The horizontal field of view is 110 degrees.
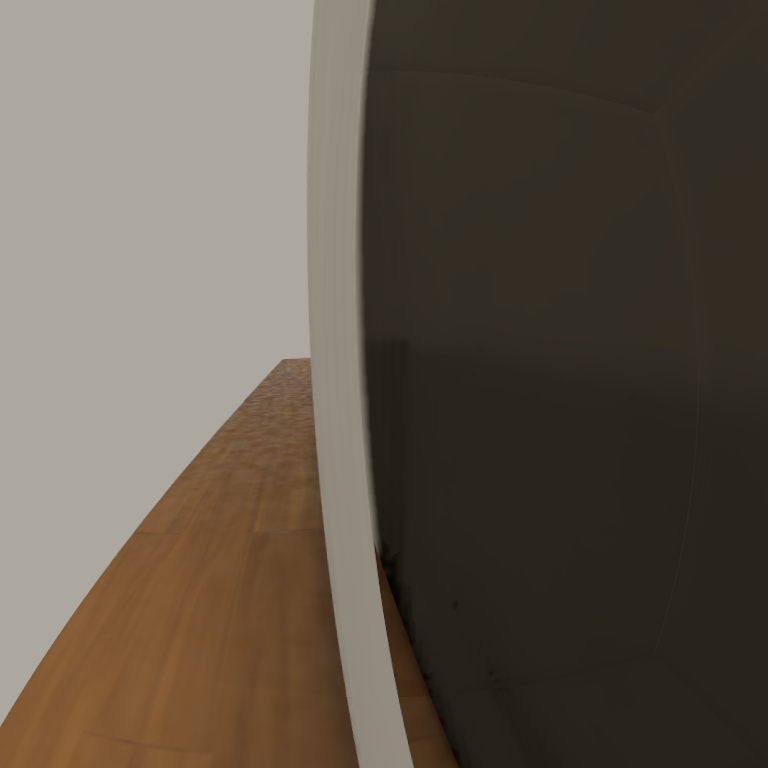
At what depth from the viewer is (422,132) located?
0.249 m

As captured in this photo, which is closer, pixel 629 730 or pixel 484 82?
pixel 629 730

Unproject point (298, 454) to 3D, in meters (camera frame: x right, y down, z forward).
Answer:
(-0.245, 0.202, 1.113)

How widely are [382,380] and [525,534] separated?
1.071 feet

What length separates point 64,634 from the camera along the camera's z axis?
319 mm

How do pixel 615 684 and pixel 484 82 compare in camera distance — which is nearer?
pixel 615 684

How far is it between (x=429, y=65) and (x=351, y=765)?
0.546 m

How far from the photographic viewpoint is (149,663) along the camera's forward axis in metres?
0.316

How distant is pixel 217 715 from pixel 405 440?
0.336m

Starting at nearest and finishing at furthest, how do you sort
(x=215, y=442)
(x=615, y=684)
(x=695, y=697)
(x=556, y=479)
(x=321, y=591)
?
(x=695, y=697) < (x=615, y=684) < (x=556, y=479) < (x=321, y=591) < (x=215, y=442)

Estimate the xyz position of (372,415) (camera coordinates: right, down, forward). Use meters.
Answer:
(-0.016, 0.044, 0.560)

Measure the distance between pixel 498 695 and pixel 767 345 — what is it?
0.699 feet

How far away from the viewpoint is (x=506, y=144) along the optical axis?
143 mm

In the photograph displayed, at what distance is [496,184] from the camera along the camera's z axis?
157 mm

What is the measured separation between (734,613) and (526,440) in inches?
4.14

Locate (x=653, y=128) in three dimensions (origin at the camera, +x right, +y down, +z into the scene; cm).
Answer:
(6.8, -6.4, 6.9)

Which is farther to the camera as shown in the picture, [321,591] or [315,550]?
[315,550]

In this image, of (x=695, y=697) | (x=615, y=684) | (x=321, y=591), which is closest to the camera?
(x=695, y=697)

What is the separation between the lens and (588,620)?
10.6 cm

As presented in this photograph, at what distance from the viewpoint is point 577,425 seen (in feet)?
0.390

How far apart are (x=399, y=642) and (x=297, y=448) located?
0.835 m

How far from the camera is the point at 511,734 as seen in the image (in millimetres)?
146

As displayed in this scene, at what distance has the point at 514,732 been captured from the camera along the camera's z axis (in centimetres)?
14.3
